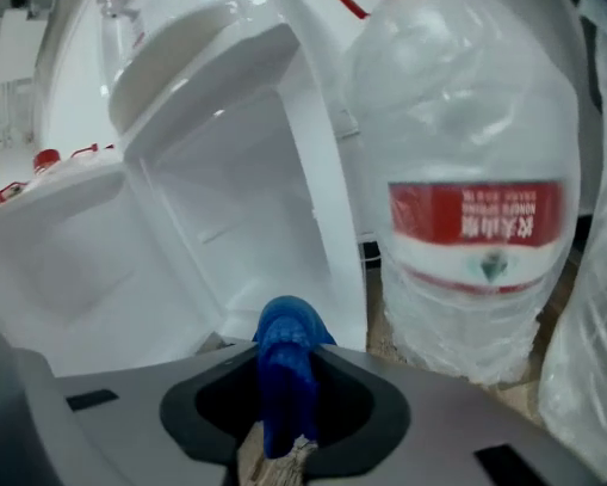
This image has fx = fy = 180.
### What's the z-distance of point (180, 254) from the camera (inches)? Roughly is fine. Just the number.
11

### Give the depth of point (158, 183) relative to the camera. Measure in inches. Roughly is fine. Just the number.
9

### Which is closer to where the photo was taken from, the cloth near (291, 340) or point (310, 219)?
cloth near (291, 340)

### I want the depth gap: how far behind point (155, 189) is point (210, 276) (inches)? Roughly is fine. Just the number.
3

### How much extra distance from the camera does point (135, 234) have compared with point (279, 303) (inches)? Roughly is fine. Just the number.
4

### Give an estimate of the distance between the cloth near (291, 340) and point (279, 303). Measure in inches. Roughly is fine. Just the number.
1

### Any idea how far point (158, 183) is from point (310, 219) (inches)? Roughly is fine. Just the number.
11

